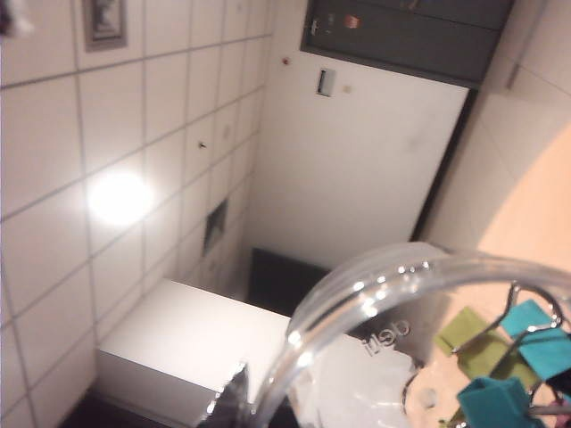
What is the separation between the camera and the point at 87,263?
6.600 feet

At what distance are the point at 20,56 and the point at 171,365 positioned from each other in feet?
5.998

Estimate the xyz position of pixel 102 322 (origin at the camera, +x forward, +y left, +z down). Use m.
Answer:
(2.280, 1.069, 0.601)

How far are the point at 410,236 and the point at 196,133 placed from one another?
226.7 centimetres

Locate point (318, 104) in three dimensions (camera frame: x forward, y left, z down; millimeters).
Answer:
(3499, -216, -955)

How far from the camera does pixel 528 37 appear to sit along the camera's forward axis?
8.725 ft

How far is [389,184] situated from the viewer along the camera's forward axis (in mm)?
3698

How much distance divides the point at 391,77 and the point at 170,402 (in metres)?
2.902

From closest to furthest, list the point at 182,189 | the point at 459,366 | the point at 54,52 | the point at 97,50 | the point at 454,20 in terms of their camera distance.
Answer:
the point at 459,366 → the point at 54,52 → the point at 97,50 → the point at 182,189 → the point at 454,20

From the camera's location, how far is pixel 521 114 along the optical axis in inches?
96.33

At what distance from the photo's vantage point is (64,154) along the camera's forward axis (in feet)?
5.470

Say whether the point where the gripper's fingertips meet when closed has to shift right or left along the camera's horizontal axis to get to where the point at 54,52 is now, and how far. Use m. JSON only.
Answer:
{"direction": "left", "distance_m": 0.865}

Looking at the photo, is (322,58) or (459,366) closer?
(459,366)

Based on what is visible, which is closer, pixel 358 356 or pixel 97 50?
pixel 358 356

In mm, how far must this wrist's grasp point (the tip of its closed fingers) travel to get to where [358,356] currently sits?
53

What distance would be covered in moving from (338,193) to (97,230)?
89.58 inches

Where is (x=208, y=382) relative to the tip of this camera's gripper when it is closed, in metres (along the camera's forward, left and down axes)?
(2.380, 0.507, 0.979)

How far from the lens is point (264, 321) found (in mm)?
2975

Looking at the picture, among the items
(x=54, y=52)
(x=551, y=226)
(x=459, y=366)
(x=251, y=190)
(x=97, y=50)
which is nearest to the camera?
(x=459, y=366)

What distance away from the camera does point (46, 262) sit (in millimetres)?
1747

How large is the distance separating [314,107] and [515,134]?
1623mm

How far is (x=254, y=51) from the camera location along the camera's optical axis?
3.079m

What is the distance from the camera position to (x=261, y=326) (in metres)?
2.932

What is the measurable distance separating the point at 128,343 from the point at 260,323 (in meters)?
0.903

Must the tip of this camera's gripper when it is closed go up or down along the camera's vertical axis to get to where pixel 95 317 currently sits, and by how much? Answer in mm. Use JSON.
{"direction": "down", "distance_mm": 518}

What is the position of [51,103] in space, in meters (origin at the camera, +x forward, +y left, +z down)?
(1.533, 0.911, -0.420)

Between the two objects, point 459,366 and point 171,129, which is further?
point 171,129
